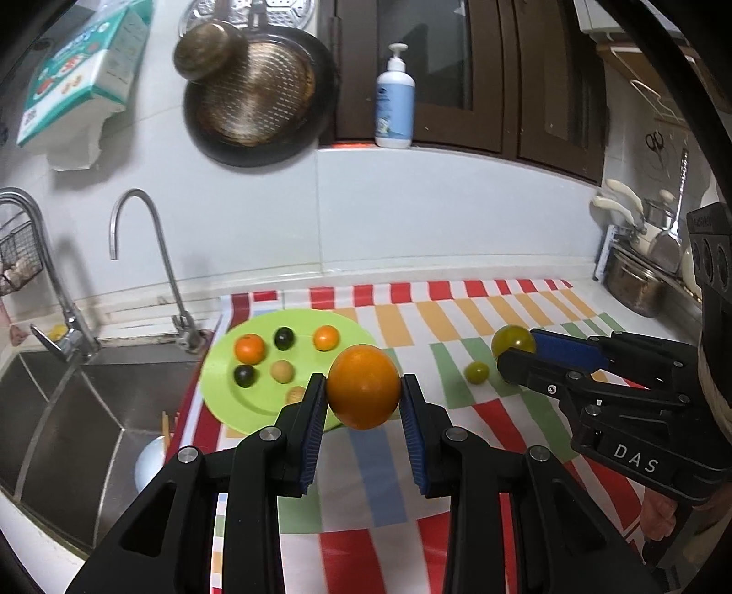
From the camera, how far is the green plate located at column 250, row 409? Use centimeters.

27.1

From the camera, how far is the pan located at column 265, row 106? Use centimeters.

27.8

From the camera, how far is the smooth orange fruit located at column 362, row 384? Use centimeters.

11.0

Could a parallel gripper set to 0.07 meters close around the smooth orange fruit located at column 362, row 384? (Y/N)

Y

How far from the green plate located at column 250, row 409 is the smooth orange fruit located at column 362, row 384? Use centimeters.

21.5

